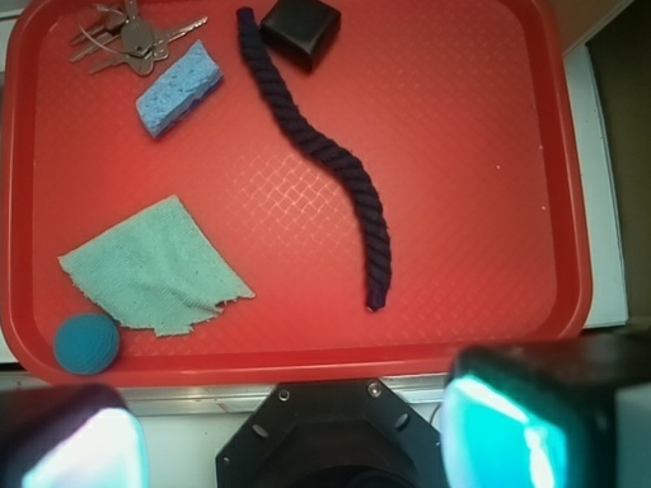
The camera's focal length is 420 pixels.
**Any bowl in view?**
Nope

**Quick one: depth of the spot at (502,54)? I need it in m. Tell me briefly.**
Somewhere near 0.329 metres.

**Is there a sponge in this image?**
Yep

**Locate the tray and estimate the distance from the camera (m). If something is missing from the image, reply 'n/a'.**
(469,141), 0.317 metres

